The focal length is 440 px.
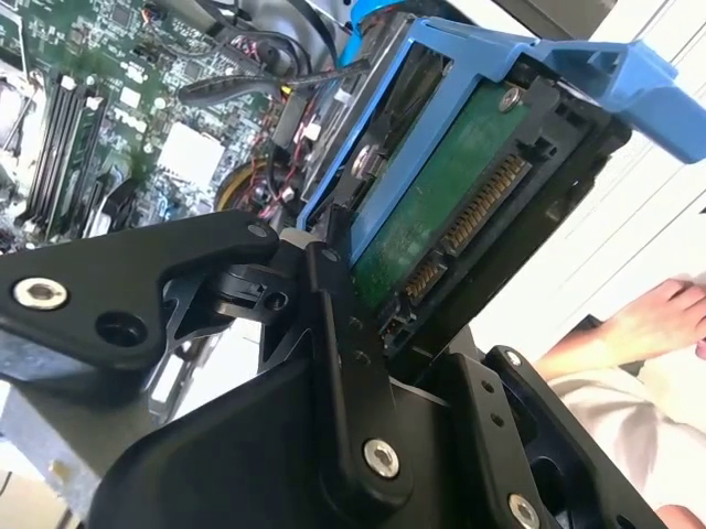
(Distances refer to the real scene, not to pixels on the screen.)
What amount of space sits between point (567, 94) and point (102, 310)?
9.2cm

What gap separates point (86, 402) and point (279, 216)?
0.959 feet

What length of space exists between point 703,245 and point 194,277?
0.643 m

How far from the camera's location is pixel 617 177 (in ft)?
1.316

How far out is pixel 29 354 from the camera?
0.060 m

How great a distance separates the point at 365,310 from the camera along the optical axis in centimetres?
9.9

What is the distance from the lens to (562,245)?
43.8cm

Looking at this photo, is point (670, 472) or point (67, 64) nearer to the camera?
point (67, 64)

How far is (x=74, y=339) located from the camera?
0.061 meters

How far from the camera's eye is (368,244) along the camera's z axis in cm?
13.2

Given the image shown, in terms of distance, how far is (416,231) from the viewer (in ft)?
0.372

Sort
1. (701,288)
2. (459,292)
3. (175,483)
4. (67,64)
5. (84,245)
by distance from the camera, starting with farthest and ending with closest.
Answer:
(701,288)
(67,64)
(459,292)
(84,245)
(175,483)

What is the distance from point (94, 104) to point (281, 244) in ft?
0.999

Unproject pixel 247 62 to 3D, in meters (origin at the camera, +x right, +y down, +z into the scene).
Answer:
(-0.080, -0.154, 0.333)

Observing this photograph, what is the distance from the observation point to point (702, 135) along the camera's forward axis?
76 millimetres

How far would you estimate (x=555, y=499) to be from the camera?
3.69 inches

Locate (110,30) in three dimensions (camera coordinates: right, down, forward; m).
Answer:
(-0.181, -0.175, 0.324)

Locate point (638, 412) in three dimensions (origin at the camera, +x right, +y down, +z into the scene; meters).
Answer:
(0.471, 0.247, 0.710)

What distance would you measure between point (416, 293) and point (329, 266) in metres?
0.023

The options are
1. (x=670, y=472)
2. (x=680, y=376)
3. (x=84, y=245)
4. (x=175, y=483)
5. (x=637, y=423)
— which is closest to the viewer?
(x=175, y=483)

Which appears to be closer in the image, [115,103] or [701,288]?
[115,103]

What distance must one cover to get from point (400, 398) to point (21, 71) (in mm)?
402
